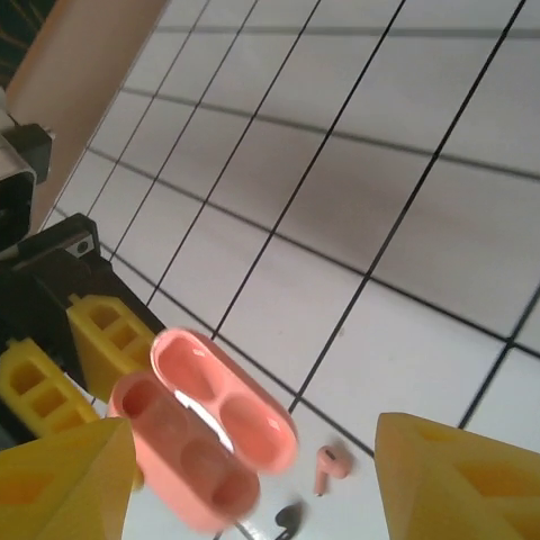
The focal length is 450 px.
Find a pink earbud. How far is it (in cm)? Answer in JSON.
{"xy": [332, 460], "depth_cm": 28.1}
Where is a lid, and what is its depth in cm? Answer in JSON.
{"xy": [190, 365], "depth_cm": 15.3}
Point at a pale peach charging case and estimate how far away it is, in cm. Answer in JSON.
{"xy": [207, 484], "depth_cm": 13.6}
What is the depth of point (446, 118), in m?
0.32
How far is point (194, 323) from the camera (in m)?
0.41
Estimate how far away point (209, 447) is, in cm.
14.4
